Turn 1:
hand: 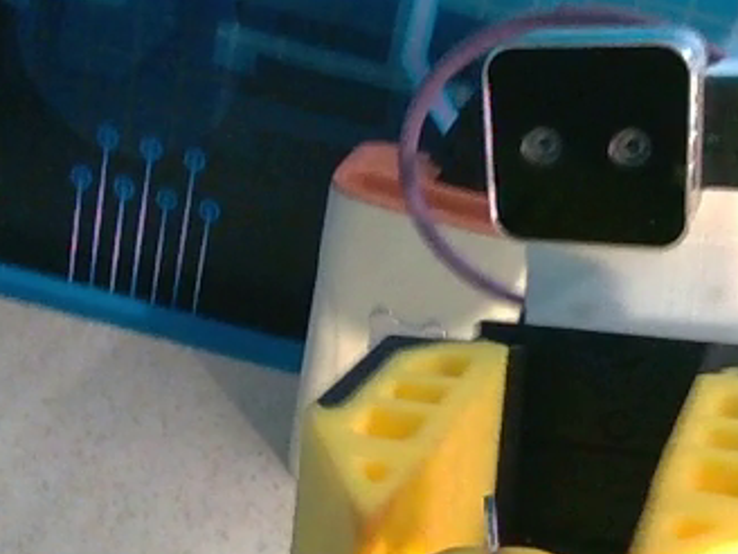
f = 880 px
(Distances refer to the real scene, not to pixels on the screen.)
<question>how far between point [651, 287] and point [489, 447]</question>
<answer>0.056 metres.</answer>
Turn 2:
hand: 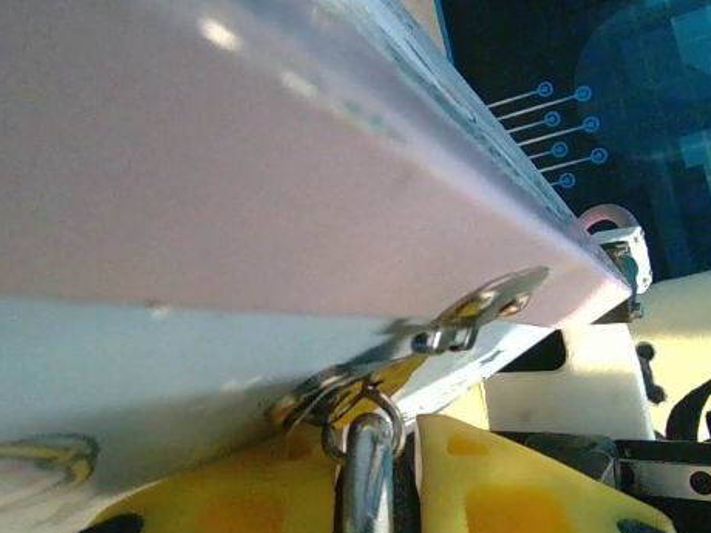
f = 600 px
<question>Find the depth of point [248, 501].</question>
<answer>0.070 metres.</answer>
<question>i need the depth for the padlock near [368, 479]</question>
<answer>0.064 metres.</answer>
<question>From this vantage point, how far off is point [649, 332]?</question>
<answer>0.438 metres.</answer>
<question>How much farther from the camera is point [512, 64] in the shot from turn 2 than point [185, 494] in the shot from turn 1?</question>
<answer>0.148 metres.</answer>
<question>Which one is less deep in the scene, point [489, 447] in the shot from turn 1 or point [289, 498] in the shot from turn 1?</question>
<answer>Point [489, 447] in the shot from turn 1.</answer>
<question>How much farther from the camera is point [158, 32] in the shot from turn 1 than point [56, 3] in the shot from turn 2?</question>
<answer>0.674 metres.</answer>
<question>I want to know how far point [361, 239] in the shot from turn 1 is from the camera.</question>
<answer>0.503 metres.</answer>
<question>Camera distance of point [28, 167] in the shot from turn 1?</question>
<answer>0.764 metres.</answer>
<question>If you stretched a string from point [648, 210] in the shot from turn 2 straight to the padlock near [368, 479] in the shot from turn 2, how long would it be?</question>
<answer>0.650 metres.</answer>
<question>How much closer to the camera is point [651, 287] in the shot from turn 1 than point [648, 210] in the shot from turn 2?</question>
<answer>0.446 metres.</answer>
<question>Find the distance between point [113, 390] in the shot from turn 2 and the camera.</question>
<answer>0.055 metres.</answer>
